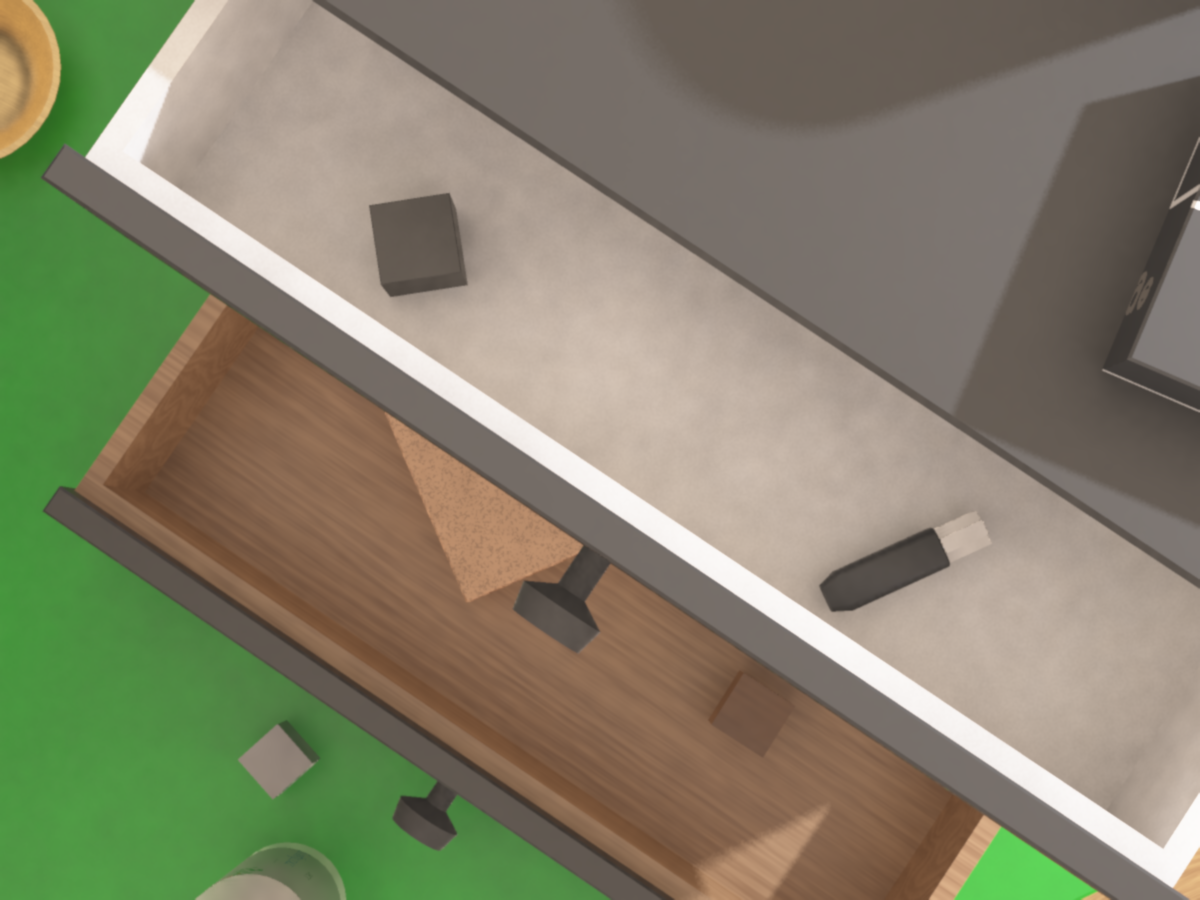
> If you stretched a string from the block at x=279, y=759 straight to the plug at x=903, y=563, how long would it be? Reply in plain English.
distance from the block at x=279, y=759 to the plug at x=903, y=563 is roughly 31.9 cm
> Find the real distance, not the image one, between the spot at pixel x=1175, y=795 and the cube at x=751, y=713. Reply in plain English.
The spot at pixel x=1175, y=795 and the cube at x=751, y=713 sit about 24.5 cm from each other.
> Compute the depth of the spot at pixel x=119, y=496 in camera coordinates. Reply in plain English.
The spot at pixel x=119, y=496 lies at roughly 72.2 cm from the camera.
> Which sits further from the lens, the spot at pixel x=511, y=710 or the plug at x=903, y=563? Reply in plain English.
Of the plug at x=903, y=563 and the spot at pixel x=511, y=710, the more remote from the camera is the spot at pixel x=511, y=710.
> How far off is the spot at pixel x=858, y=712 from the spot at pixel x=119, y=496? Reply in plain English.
Between the spot at pixel x=119, y=496 and the spot at pixel x=858, y=712, the distance is 34.6 cm.
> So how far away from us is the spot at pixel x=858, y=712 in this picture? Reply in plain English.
The camera's distance to the spot at pixel x=858, y=712 comes out to 50.4 cm.
